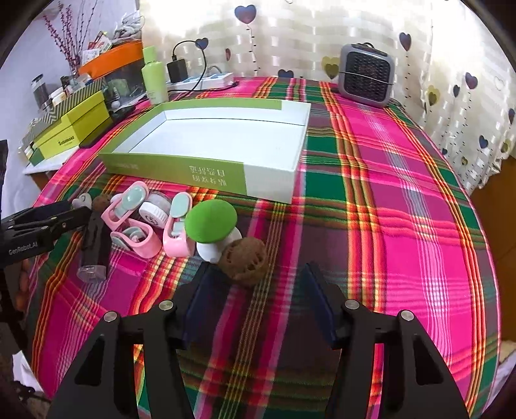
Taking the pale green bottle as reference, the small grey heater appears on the right side in the photo.
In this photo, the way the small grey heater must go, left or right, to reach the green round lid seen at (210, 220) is left.
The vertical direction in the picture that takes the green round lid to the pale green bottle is up.
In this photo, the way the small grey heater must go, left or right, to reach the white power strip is left.
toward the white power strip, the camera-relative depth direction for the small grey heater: farther
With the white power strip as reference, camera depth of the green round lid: closer.
